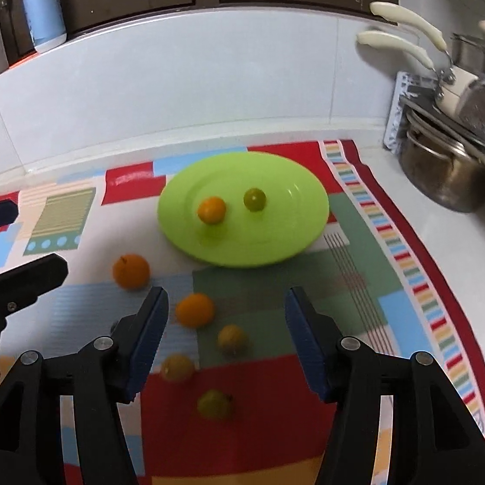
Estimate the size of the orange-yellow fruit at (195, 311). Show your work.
True span ≈ 3.0 cm
Edge pixels: (186, 297), (205, 325)
Span in the image = √((205 - 186)² + (325 - 297)²) = 34 px
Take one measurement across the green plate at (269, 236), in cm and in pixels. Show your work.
True span ≈ 21.2 cm
Edge pixels: (158, 209), (328, 209)
Span in the image = 328 - 158 = 170 px
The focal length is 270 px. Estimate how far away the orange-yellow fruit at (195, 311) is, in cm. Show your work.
Distance = focal length × true span / span in the image = 270 × 3.0 / 34 = 23.8 cm
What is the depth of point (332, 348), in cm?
7.4
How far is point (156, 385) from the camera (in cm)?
19.4
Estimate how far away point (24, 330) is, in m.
0.226
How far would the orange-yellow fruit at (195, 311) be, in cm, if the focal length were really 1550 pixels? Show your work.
Distance = focal length × true span / span in the image = 1550 × 3.0 / 34 = 136.8 cm
